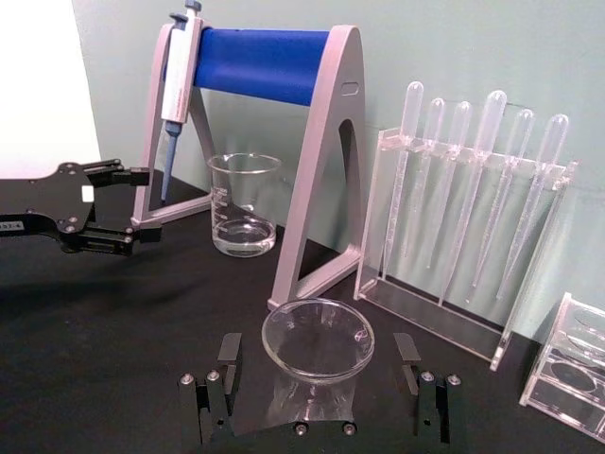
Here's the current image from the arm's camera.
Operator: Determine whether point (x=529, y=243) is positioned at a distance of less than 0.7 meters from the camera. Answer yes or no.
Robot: Yes
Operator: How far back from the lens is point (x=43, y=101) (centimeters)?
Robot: About 85.8 centimeters
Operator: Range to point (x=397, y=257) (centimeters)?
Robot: About 44.7 centimeters
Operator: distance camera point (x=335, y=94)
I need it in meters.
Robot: About 0.327 meters
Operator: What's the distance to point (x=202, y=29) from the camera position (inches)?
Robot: About 16.9 inches
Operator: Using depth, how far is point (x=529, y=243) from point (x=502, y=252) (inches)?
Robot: About 1.1 inches
